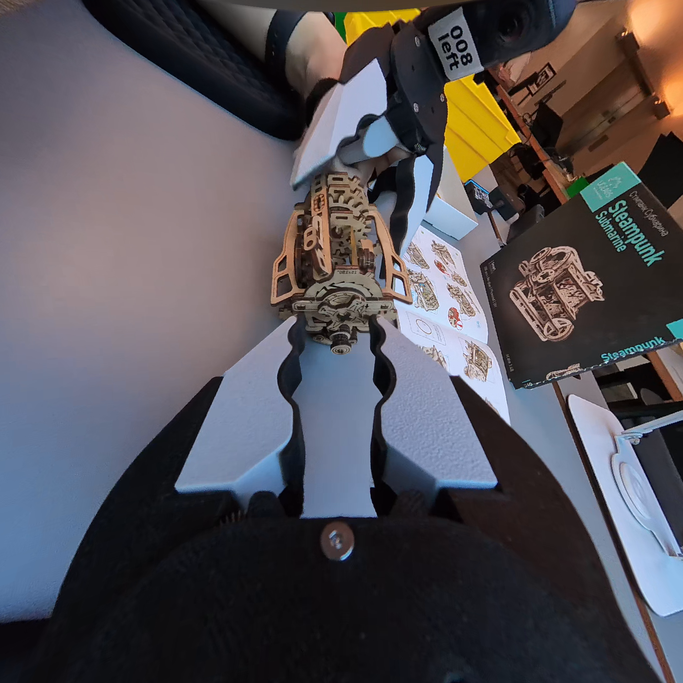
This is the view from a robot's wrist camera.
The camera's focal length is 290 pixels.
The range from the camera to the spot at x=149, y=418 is 129 millimetres.
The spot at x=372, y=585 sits 45 millimetres from the camera.
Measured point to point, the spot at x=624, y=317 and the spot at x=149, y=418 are 358 millimetres apart.
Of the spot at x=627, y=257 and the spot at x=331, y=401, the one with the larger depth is the spot at x=627, y=257.
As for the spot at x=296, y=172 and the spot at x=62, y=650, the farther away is the spot at x=296, y=172.
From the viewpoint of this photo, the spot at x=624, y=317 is 249 millimetres away.
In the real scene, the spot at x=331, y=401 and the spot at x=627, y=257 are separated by 302 millimetres, point to point.
